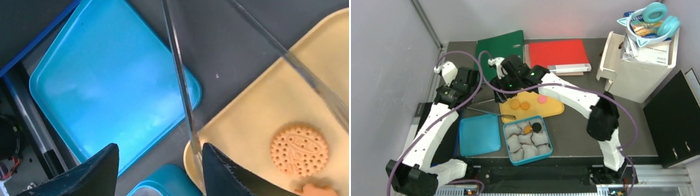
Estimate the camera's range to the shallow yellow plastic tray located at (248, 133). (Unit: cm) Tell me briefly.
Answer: 24.9cm from the camera.
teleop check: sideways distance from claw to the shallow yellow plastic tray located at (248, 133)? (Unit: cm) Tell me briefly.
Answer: 8.7cm to the right, roughly.
